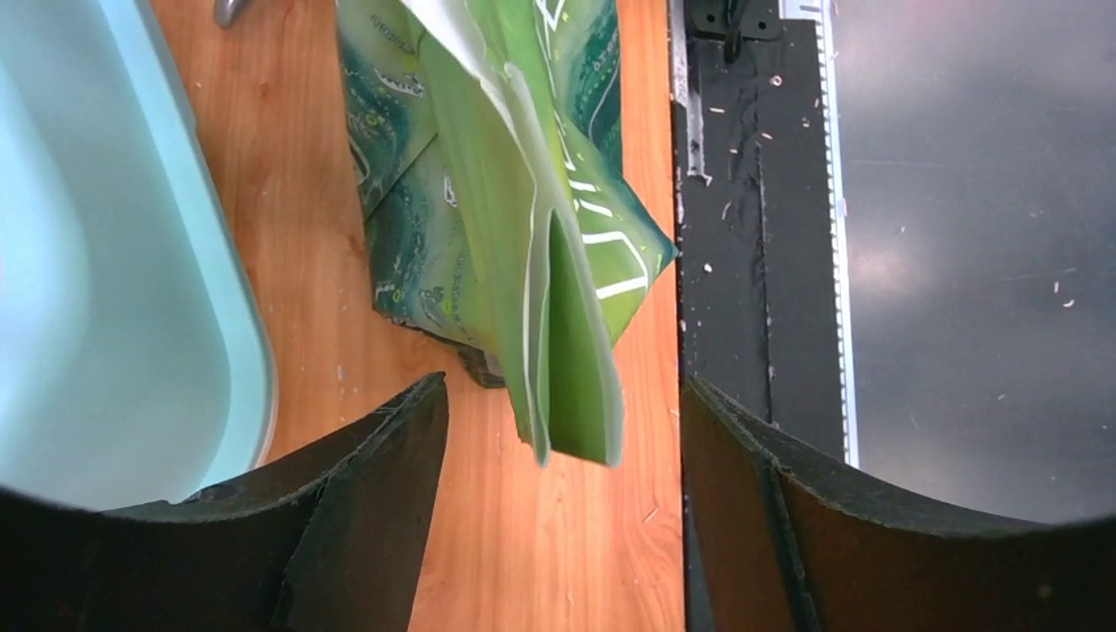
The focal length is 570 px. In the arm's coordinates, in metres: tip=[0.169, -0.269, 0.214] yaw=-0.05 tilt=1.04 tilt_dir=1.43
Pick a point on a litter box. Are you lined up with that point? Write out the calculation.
Litter box: at (137, 369)
Going straight down, the gripper lands at: (561, 388)
Error right in the image: about -0.130 m
Error up in the image: about 0.004 m
Image right, in the arm's axes = (cos(yaw), sin(yaw)) = (cos(-0.05), sin(-0.05)) = (0.999, -0.050)
Image up, in the arm's axes = (-sin(yaw), cos(yaw)) = (0.050, 0.999)
Move = error right * image right + error up * image up = -0.130 * (0.999, -0.050) + 0.004 * (0.050, 0.999) = (-0.130, 0.010) m
Target = tip + move = (0.169, -0.269) + (-0.130, 0.010) = (0.039, -0.259) m
Distance to move = sqrt((-0.130)^2 + 0.010^2) = 0.130 m
Lined up (within 0.02 m)? 0.130 >= 0.02, so no
